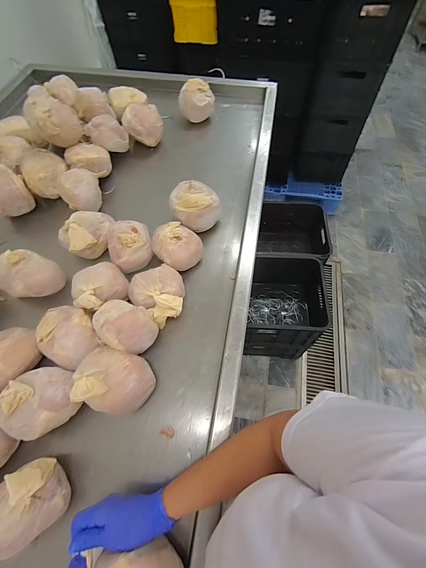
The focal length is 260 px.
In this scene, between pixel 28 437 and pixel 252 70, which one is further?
pixel 252 70

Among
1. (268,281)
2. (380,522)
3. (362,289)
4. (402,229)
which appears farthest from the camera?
(402,229)

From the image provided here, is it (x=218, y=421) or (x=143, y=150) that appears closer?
(x=218, y=421)

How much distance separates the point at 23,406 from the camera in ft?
1.57

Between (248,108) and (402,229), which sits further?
(402,229)

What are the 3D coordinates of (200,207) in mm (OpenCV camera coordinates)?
(-31, -191, 654)

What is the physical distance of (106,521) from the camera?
0.38 metres

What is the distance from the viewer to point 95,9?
193.6cm

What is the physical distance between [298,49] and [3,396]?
180.4 cm

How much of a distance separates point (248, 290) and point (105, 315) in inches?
12.00

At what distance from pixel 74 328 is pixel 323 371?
130.2 centimetres

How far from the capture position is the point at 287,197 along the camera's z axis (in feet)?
6.35

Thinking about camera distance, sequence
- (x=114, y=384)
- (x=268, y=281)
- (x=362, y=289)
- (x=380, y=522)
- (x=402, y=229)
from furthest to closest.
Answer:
(x=402, y=229) > (x=362, y=289) > (x=268, y=281) > (x=114, y=384) > (x=380, y=522)

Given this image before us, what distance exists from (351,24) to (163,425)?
1816mm

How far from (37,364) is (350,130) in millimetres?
1953

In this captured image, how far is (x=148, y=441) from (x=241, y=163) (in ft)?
2.71

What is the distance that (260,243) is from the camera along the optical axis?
5.141ft

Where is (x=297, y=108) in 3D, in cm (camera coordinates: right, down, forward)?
(50.3, -104.4, 151.8)

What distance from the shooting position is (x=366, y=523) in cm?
15.6

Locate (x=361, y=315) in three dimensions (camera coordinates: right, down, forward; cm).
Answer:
(90.3, 18.8, 153.5)

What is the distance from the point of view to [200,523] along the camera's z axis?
0.42m

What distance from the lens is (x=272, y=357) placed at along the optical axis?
1.45m

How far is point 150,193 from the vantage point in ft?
2.81
